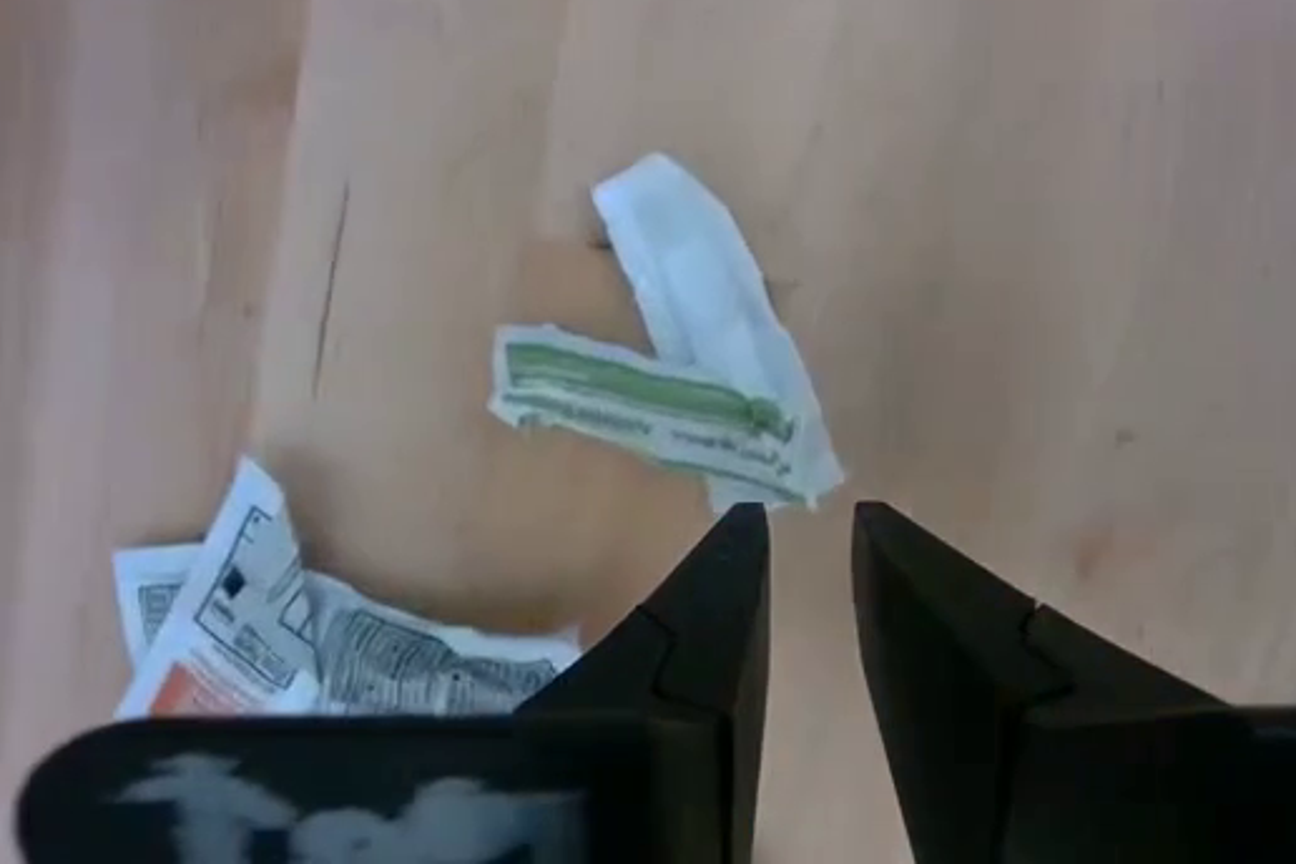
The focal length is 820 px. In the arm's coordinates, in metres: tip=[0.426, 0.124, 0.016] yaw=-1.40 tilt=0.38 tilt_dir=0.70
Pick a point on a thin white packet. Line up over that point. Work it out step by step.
Thin white packet: pixel (717, 332)
Spot straight below the gripper: (841, 522)
Error right in the picture ≈ -0.019 m
Error up in the picture ≈ 0.030 m
Picture right, in the arm's axes = (cos(yaw), sin(yaw)) = (cos(-1.40), sin(-1.40)) = (0.170, -0.985)
Picture up, in the arm's axes = (-sin(yaw), cos(yaw)) = (0.985, 0.170)
Move = error right × picture right + error up × picture up = -0.019 × (0.170, -0.985) + 0.030 × (0.985, 0.170) = (0.026, 0.024) m
New position = tip + move = (0.426, 0.124) + (0.026, 0.024) = (0.452, 0.148) m
Distance to move = √(0.026² + 0.024²) = 0.035 m
Lined up before the move (within 0.02 m)? 0.035 ≥ 0.02, so no
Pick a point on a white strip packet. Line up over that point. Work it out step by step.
White strip packet: pixel (227, 664)
Spot straight below the gripper: (841, 522)
Error right in the picture ≈ -0.104 m
Error up in the picture ≈ -0.028 m
Picture right, in the arm's axes = (cos(yaw), sin(yaw)) = (cos(-1.40), sin(-1.40)) = (0.170, -0.985)
Picture up, in the arm's axes = (-sin(yaw), cos(yaw)) = (0.985, 0.170)
Move = error right × picture right + error up × picture up = -0.104 × (0.170, -0.985) + (-0.028) × (0.985, 0.170) = (-0.045, 0.098) m
New position = tip + move = (0.426, 0.124) + (-0.045, 0.098) = (0.381, 0.222) m
Distance to move = √((-0.045)² + 0.098²) = 0.108 m
Lined up before the move (within 0.02 m)? 0.108 ≥ 0.02, so no
